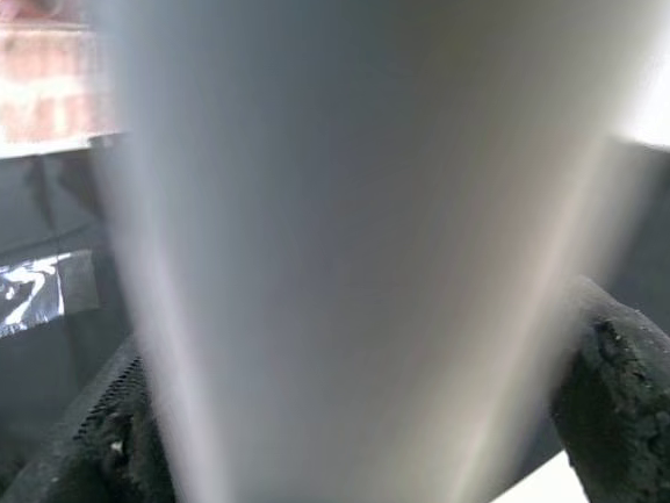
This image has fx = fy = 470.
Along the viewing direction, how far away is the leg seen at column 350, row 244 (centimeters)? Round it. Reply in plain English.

The camera is 5cm from the leg seen at column 350, row 244.

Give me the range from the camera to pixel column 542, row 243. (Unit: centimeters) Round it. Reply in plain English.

6cm.

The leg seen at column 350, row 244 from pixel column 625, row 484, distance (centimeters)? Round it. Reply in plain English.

Roughly 5cm in a straight line.

